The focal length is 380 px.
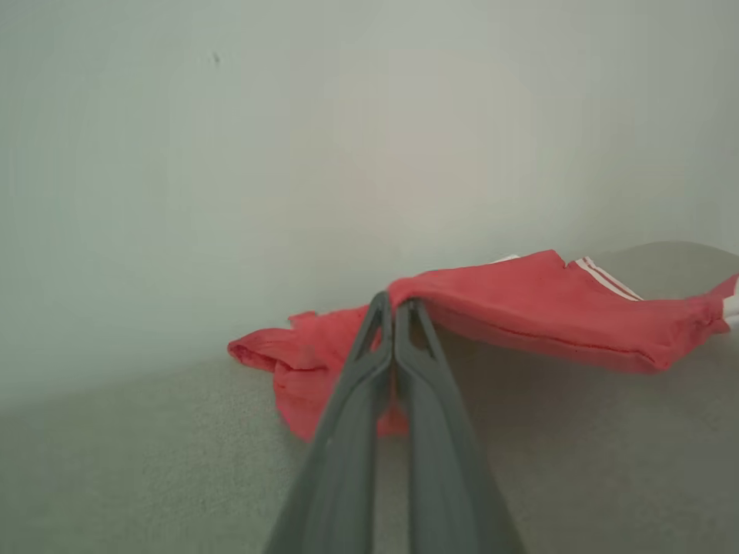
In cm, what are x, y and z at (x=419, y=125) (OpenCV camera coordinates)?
(6.2, -18.8, 46.4)

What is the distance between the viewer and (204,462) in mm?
236

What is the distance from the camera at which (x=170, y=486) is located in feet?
0.726

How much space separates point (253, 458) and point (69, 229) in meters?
0.319

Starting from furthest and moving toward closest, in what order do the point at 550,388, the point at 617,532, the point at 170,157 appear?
the point at 170,157 → the point at 550,388 → the point at 617,532

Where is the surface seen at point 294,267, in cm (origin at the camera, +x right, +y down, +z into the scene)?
(-9.6, -1.2, 48.4)

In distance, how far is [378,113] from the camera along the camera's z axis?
44.2 centimetres

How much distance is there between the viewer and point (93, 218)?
387 mm

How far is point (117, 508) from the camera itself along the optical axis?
0.210 meters

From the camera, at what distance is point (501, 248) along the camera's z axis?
0.590 m

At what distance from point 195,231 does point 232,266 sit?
0.188 feet

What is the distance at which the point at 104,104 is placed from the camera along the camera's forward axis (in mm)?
354

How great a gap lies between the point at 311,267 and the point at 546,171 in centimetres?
38.4

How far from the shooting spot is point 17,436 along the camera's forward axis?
0.874ft

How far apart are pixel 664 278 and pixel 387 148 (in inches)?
16.14

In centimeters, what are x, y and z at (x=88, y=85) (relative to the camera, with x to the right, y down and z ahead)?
(-25.6, -17.5, 34.4)

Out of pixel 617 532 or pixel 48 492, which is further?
pixel 48 492

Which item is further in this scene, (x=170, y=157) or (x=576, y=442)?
(x=170, y=157)

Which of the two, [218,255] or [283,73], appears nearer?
[283,73]

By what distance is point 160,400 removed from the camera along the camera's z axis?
29.2 cm

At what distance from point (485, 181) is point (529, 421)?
1.211ft

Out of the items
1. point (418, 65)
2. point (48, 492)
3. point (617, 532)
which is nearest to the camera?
point (617, 532)

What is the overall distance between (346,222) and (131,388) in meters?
0.291
